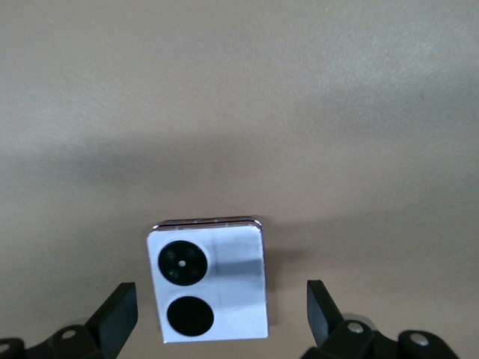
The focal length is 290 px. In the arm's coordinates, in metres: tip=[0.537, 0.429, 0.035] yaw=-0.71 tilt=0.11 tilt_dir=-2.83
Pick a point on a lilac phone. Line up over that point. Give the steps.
Lilac phone: at (208, 280)
Spot straight below the gripper: (225, 270)
Error right in the picture ≈ -0.011 m
Error up in the picture ≈ -0.007 m
Picture right, in the arm's axes = (cos(yaw), sin(yaw)) = (cos(-0.71), sin(-0.71)) = (0.758, -0.652)
Picture up, in the arm's axes = (-sin(yaw), cos(yaw)) = (0.652, 0.758)
Move = error right · picture right + error up · picture up = -0.011 · (0.758, -0.652) + (-0.007) · (0.652, 0.758) = (-0.013, 0.002) m
Goal = tip + move = (0.537, 0.429) + (-0.013, 0.002) = (0.524, 0.431) m
Distance to move = √((-0.013)² + 0.002²) = 0.013 m
Lined up before the move (within 0.02 m)? 0.013 < 0.02, so yes
